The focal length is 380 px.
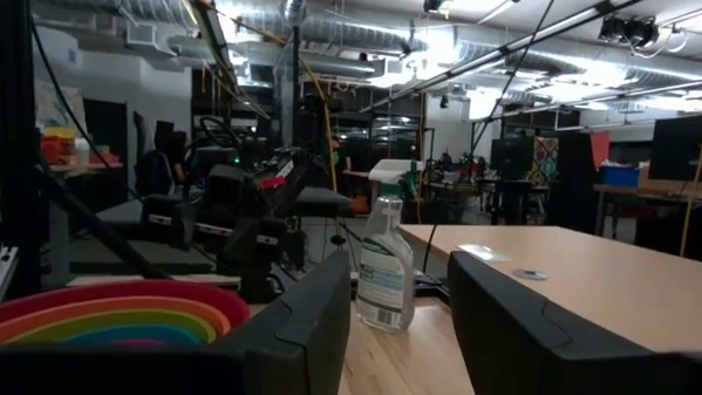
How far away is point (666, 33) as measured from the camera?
3727mm

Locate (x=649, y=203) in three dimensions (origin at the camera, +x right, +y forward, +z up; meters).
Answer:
(2.039, 2.517, -0.040)

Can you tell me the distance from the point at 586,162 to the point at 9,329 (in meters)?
4.014

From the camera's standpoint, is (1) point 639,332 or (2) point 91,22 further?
(2) point 91,22

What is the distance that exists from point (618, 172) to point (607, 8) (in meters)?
1.292

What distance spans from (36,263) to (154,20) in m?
3.538

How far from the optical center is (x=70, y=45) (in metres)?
3.524

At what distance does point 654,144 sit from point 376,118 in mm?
3302

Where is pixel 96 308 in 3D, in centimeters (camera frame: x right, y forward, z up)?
(-27.7, 41.4, -12.1)

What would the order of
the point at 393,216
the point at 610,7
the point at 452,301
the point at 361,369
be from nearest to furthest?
the point at 452,301 → the point at 361,369 → the point at 393,216 → the point at 610,7

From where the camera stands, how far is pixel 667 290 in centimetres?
75.7

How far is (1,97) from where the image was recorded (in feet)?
1.856

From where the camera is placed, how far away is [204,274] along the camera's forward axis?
784mm

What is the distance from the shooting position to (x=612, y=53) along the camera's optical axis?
166.05 inches

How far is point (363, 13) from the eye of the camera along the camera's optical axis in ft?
12.227

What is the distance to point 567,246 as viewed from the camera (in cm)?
110.9

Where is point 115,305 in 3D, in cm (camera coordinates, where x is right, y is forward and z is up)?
(-26.1, 42.2, -12.0)

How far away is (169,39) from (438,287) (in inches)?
149.96

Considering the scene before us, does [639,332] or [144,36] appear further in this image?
[144,36]

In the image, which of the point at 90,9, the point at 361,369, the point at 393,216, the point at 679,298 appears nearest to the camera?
the point at 361,369

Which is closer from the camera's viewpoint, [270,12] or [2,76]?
[2,76]

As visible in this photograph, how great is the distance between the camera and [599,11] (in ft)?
8.481

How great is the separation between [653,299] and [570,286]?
14.2cm
